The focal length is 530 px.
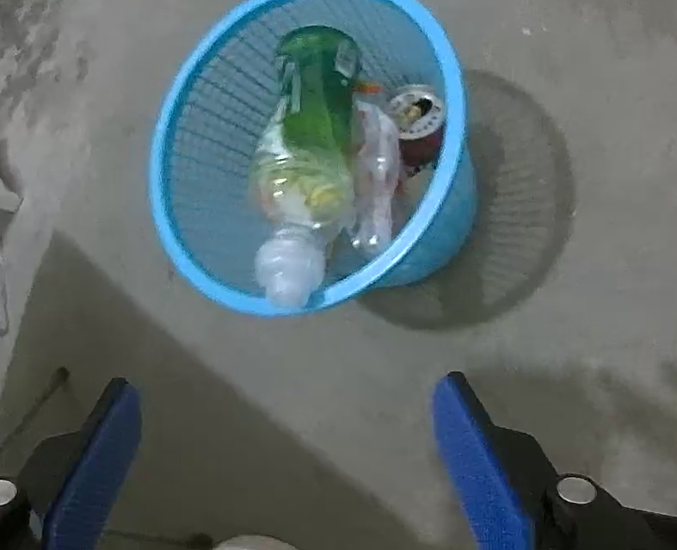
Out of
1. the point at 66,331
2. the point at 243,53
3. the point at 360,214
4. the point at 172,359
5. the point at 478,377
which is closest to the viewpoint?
the point at 360,214

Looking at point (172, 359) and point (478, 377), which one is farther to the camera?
point (172, 359)

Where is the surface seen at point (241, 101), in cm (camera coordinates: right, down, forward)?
(-8.3, -14.9, 43.6)

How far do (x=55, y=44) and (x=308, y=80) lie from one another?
0.865 m

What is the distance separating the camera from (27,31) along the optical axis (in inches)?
39.01

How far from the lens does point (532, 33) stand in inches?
19.54

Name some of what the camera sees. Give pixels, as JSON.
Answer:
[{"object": "can", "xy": [417, 114]}]

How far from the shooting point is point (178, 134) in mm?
391

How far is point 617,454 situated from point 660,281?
16.0 centimetres

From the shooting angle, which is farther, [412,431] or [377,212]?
[412,431]

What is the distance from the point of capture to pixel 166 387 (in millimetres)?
658

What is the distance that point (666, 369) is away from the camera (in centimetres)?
41.1

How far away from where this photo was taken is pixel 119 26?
0.815m

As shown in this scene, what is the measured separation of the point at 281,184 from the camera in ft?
1.117

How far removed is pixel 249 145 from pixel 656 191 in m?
0.381

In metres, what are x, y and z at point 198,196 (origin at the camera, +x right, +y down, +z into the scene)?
(-0.108, -0.060, 0.396)

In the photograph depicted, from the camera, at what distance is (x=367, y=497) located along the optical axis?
52.2 cm

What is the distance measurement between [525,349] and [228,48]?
37.4 centimetres
